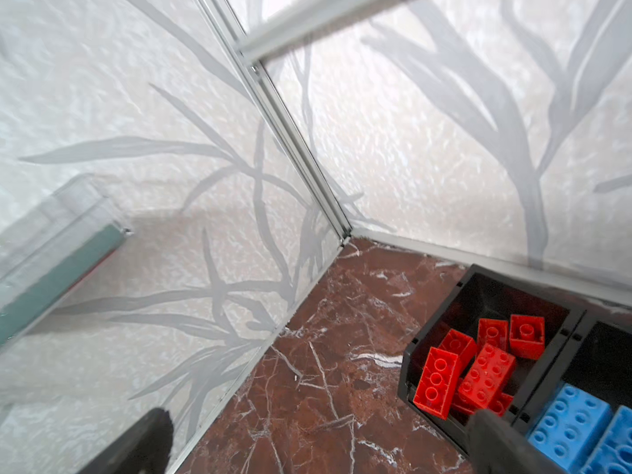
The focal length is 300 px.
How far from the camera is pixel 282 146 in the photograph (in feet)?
1.993

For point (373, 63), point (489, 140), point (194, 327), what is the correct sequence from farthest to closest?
1. point (194, 327)
2. point (373, 63)
3. point (489, 140)

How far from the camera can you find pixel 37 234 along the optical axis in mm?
399

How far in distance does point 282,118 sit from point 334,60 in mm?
173

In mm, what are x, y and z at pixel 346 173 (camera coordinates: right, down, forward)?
(59, -114, 593)

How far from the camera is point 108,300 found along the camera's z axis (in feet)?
1.532

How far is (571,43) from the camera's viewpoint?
25.9 cm

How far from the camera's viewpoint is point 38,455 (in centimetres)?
44.2

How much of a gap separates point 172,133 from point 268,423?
1.500 feet

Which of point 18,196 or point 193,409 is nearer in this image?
point 18,196

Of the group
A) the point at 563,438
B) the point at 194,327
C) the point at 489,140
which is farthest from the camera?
the point at 194,327

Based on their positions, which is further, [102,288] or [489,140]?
[102,288]

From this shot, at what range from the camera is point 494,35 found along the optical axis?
0.951 ft

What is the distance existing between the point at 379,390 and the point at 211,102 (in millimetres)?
500

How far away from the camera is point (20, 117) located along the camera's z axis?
0.376m

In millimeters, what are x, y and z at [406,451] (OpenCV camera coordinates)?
(110, 244, 357)

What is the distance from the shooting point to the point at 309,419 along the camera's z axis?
1.452 ft

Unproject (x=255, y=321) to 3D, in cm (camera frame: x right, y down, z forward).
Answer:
(-12.8, 16.9, 63.9)

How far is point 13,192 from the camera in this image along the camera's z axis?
38.1 centimetres

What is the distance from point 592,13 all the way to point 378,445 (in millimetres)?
452

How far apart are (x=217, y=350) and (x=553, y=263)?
0.586 meters

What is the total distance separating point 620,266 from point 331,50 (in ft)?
1.452

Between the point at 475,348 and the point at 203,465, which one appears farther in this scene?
the point at 203,465
